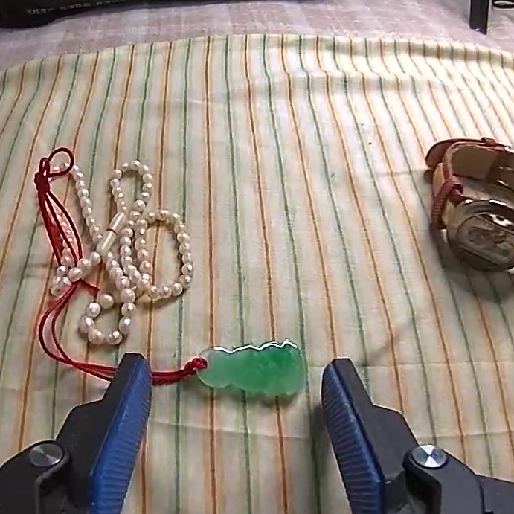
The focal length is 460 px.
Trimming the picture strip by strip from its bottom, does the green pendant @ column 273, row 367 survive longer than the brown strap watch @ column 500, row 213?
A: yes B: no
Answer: B: no
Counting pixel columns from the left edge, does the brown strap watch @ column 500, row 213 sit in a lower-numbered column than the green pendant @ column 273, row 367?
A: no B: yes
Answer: A: no
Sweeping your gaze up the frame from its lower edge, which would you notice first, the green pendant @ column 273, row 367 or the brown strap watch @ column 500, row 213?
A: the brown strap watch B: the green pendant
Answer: B: the green pendant
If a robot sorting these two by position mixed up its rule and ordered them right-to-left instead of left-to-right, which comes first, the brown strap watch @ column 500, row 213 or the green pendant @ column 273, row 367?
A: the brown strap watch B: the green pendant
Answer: A: the brown strap watch
